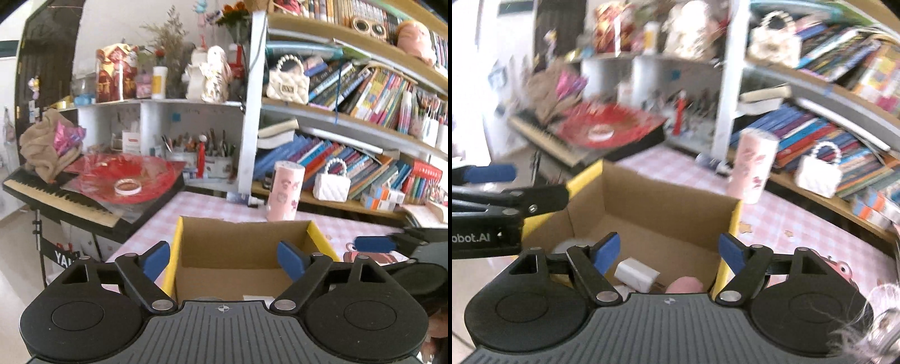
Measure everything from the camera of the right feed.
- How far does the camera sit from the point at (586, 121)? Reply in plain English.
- About 0.683 m from the camera.
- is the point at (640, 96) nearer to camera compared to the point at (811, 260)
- no
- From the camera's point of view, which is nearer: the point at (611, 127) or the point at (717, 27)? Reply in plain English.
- The point at (717, 27) is the nearer one.
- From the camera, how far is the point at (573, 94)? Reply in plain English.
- The point at (573, 94) sits about 0.921 m away.
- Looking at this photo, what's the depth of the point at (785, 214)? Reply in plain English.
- The point at (785, 214) sits about 0.455 m away.
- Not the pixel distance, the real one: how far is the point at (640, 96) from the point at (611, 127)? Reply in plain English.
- Roughly 0.252 m.
